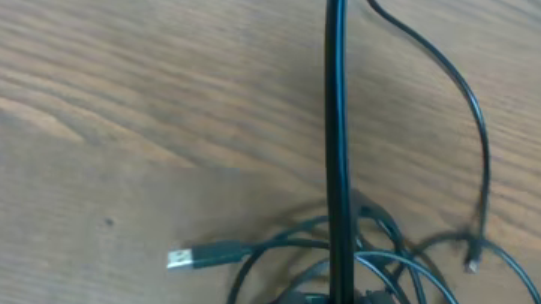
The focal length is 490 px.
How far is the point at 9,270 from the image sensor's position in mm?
291

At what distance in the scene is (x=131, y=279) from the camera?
0.964 feet

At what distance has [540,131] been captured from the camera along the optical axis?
35.7 centimetres

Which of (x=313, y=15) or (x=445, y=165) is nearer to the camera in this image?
(x=445, y=165)

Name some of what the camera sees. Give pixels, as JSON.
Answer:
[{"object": "single black cable", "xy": [339, 105]}]

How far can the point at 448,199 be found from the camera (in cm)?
32.9

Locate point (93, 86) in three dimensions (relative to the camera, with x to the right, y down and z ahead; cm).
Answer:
(-11.4, -4.3, 33.6)

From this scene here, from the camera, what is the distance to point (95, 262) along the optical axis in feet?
0.970

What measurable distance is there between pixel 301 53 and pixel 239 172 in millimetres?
104

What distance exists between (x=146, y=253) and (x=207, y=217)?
4.1 centimetres

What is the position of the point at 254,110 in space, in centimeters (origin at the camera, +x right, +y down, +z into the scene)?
(-1.0, -2.9, 34.0)

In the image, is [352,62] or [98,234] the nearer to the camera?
[98,234]

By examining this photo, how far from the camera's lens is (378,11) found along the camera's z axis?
0.382 metres

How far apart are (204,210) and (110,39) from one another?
137 mm

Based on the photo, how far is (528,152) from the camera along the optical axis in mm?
349

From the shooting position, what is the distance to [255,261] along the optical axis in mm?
303

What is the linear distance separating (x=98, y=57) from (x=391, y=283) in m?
0.244

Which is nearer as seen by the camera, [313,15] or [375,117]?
[375,117]
